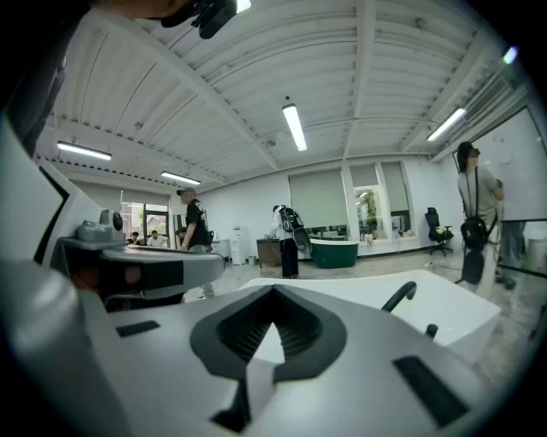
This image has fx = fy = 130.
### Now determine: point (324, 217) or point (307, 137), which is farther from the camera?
Point (324, 217).

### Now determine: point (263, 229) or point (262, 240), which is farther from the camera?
Point (263, 229).

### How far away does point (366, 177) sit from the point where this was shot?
3.06 m.

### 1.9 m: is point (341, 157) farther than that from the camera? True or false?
True.

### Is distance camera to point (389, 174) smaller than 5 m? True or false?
True.

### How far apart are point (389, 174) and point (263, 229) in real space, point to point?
3.99 m.

